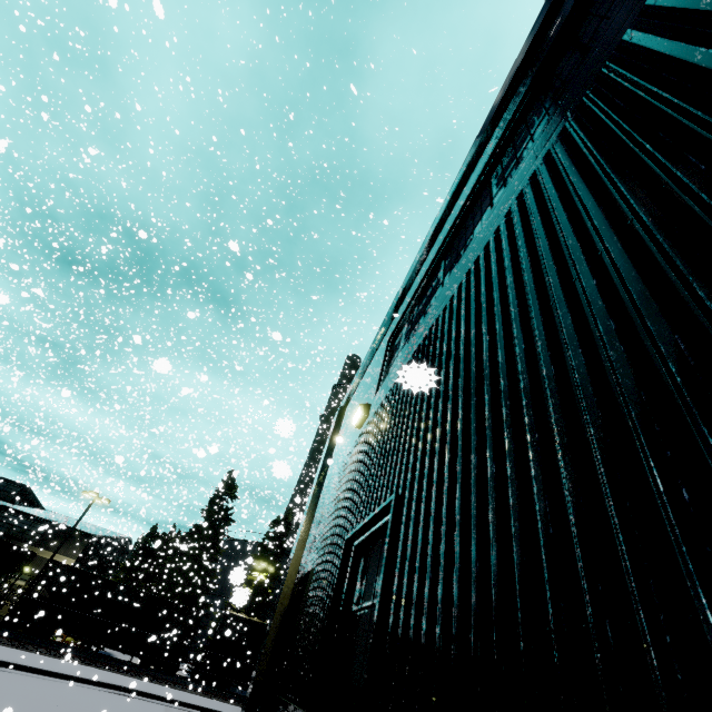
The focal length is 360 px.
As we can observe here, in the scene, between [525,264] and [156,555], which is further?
[156,555]

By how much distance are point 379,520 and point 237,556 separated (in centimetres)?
4937

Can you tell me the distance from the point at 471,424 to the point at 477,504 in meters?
0.54

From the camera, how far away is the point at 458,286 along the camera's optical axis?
370 cm

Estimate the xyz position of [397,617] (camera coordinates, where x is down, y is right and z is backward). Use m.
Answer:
(1.65, 0.26, -2.24)

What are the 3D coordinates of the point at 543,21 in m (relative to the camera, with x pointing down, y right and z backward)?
(-3.76, 2.11, -4.01)

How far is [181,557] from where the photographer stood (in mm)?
40438

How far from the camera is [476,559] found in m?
1.69

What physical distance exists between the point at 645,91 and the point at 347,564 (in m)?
4.54

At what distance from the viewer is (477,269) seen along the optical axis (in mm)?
3299

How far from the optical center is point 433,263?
19.1 ft

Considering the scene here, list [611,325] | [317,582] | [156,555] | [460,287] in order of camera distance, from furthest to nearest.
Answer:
[156,555] → [317,582] → [460,287] → [611,325]

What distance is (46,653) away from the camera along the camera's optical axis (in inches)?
793

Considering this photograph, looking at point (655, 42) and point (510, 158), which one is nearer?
point (655, 42)

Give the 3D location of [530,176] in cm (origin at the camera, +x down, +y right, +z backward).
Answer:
(-146, 141, -289)

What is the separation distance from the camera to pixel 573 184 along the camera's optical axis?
2141 mm

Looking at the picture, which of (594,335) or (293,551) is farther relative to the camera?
(293,551)

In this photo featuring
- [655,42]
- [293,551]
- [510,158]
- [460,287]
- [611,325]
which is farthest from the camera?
[293,551]

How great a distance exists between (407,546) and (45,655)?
29746 mm

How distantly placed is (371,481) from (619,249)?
3.45m

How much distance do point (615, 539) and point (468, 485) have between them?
967 millimetres

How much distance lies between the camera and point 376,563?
343 centimetres

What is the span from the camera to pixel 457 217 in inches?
205
